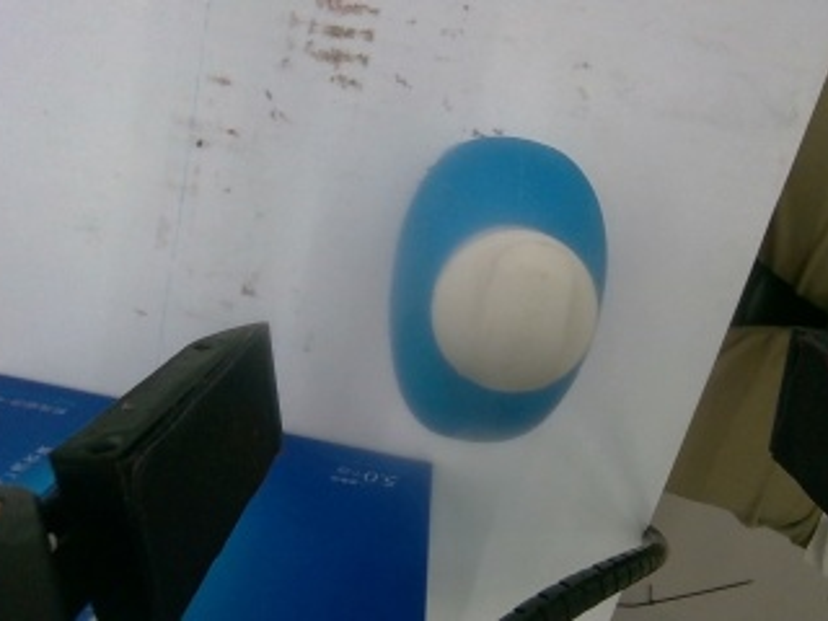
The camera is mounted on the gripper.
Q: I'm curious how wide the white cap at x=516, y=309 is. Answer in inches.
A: 1.2 inches
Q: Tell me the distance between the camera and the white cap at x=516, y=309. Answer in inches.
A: 3.9 inches
